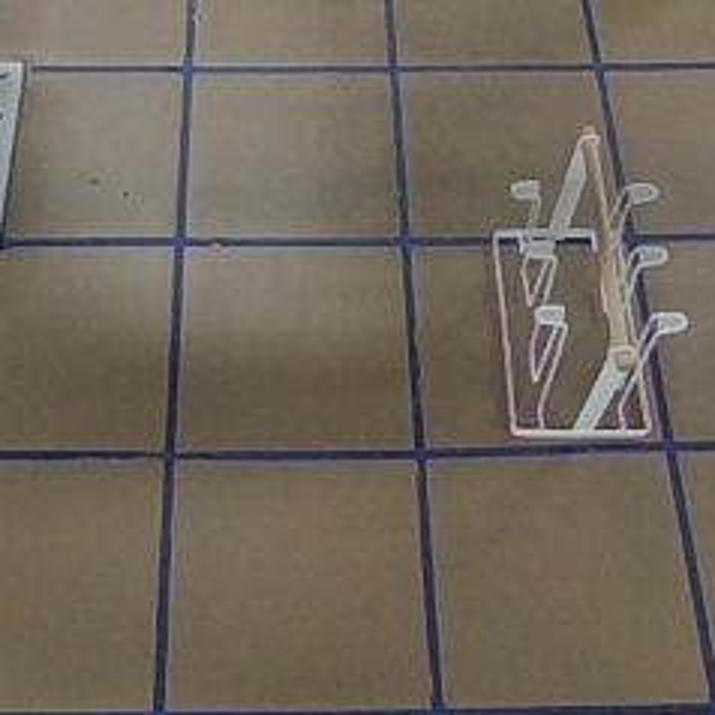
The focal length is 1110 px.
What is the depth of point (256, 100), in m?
1.28
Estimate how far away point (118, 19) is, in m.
1.34
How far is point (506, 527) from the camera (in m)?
1.03
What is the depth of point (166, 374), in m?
1.11
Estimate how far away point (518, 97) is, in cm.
127.5
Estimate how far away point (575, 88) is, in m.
1.28
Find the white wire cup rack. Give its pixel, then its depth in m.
(575, 346), 1.114 m
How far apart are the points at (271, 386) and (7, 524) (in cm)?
28.3
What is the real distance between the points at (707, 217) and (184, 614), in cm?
68.6
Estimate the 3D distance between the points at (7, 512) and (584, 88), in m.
0.79
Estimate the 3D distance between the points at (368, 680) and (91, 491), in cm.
30.8
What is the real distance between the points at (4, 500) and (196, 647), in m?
0.23
